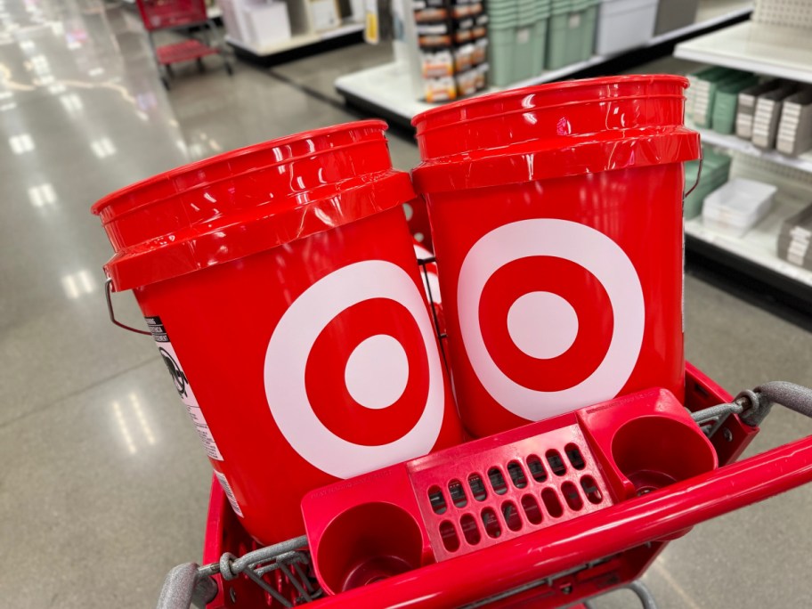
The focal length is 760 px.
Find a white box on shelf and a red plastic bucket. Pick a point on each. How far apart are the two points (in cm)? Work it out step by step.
White box on shelf: at (737, 206), depth ≈ 204.8 cm
Red plastic bucket: at (288, 313), depth ≈ 66.3 cm
Offset in the image plane ≈ 103.5 cm
Depth offset = 204.8 - 66.3 = 138.5 cm
Total distance = √(offset in the image plane² + depth offset²) = √(103.5² + 138.5²) = 172.9 cm
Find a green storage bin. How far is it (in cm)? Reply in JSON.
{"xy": [706, 180], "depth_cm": 211.3}
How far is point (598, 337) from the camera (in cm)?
75.3
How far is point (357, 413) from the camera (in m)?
0.710
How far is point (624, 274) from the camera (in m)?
0.734
